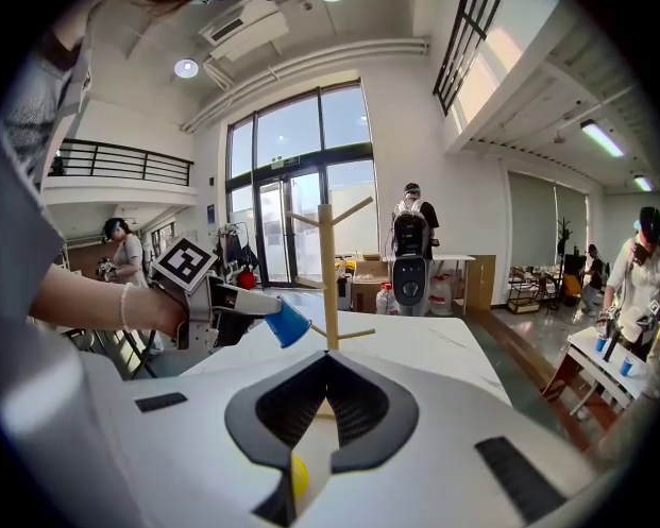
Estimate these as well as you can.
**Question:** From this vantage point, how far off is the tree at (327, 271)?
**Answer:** About 9.4 inches

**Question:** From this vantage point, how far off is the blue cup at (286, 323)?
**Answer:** About 9.0 inches

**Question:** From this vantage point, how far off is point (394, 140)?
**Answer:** About 86.6 inches

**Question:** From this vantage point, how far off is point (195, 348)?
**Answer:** About 5.9 inches

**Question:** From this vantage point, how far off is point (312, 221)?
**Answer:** About 9.6 inches

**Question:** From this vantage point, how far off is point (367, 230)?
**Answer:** About 110.6 inches

